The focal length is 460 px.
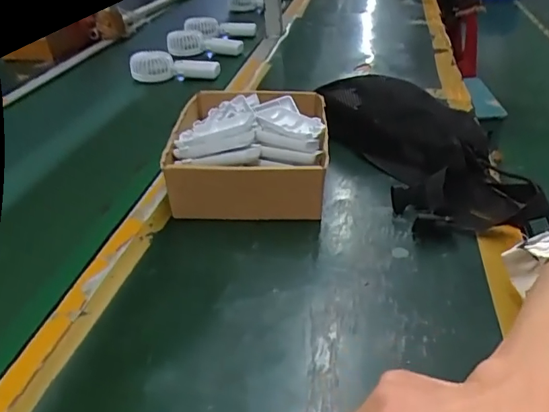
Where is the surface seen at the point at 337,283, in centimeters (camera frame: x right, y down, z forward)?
(6.0, 7.4, 43.7)

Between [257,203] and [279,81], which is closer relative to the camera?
[257,203]

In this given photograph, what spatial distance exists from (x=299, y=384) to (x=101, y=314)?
0.189 metres

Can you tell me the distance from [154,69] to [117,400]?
2.641 feet

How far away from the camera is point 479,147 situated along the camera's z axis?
0.584 meters

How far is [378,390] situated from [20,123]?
1123mm

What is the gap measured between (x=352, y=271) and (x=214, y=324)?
14.1 centimetres

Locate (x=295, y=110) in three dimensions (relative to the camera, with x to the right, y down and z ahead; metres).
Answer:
(0.029, -0.129, 0.622)

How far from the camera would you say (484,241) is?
1.578ft

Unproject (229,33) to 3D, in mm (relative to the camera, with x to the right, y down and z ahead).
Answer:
(-130, -502, 1341)

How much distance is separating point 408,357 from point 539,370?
15.5 centimetres

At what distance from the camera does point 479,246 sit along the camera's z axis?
47.8 centimetres

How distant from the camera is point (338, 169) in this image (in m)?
0.613

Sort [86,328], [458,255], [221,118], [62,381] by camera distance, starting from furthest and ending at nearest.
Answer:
1. [221,118]
2. [458,255]
3. [86,328]
4. [62,381]

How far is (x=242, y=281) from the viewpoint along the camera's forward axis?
449mm

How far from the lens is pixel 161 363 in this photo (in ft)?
1.202

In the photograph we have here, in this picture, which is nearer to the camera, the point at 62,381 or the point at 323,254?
the point at 62,381

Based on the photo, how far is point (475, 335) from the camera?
0.380 m

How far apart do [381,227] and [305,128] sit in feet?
0.537

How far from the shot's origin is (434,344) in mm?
378

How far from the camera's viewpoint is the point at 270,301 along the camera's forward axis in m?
0.424

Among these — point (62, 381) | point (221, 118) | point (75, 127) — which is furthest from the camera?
point (75, 127)

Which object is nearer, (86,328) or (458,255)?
(86,328)
